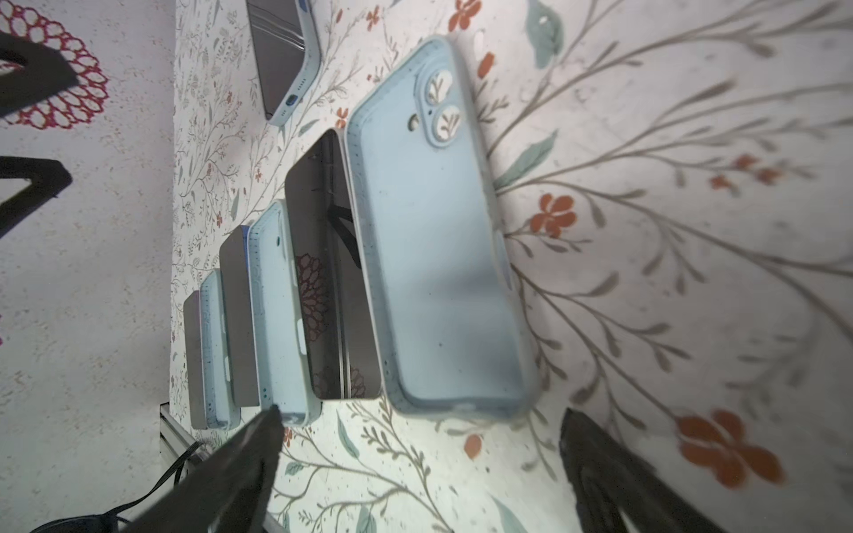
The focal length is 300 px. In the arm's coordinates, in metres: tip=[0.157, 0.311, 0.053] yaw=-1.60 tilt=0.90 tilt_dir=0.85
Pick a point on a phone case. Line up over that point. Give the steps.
Phone case: at (454, 345)
Where the gripper would land: (479, 397)
Error right in the image ≈ -0.013 m
Error up in the image ≈ 0.018 m
Image right, in the arm's axes = (cos(yaw), sin(yaw)) = (cos(-1.60), sin(-1.60)) = (-0.029, -1.000)
Image up, in the arm's axes = (-sin(yaw), cos(yaw)) = (1.000, -0.029)
Move = error right × image right + error up × image up = -0.013 × (-0.029, -1.000) + 0.018 × (1.000, -0.029) = (0.018, 0.012) m
New position = tip + move = (0.157, 0.311) + (0.018, 0.012) = (0.175, 0.323) m
Distance to move = √(0.018² + 0.012²) = 0.022 m
Already lined up (within 0.02 m)? 0.022 ≥ 0.02, so no
